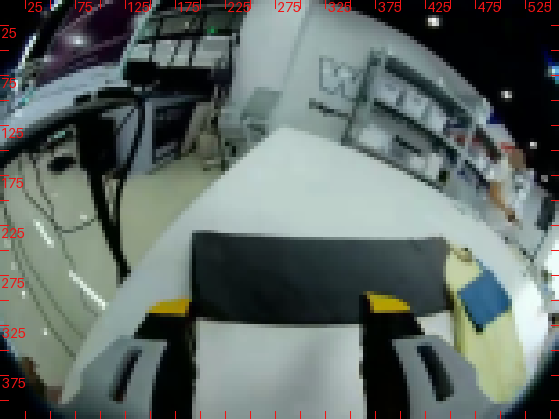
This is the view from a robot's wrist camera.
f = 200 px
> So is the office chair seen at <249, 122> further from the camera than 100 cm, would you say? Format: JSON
{"result": true}
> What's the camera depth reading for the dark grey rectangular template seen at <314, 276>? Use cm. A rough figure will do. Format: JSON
{"result_cm": 18}
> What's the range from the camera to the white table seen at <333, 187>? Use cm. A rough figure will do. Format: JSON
{"result_cm": 38}
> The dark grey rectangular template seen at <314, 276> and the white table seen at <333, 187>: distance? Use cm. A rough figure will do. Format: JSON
{"result_cm": 24}
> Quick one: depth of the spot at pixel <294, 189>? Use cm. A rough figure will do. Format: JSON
{"result_cm": 32}
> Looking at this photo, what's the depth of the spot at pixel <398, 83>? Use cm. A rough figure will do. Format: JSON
{"result_cm": 184}
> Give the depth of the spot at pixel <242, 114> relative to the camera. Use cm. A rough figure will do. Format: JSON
{"result_cm": 200}
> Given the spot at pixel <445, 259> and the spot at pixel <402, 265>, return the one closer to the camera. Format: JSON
{"result": "spot at pixel <402, 265>"}
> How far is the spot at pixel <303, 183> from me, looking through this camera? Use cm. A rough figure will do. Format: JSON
{"result_cm": 35}
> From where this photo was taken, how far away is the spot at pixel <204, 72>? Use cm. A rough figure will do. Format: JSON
{"result_cm": 226}
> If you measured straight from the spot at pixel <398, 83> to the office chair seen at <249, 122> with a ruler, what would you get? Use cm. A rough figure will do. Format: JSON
{"result_cm": 206}
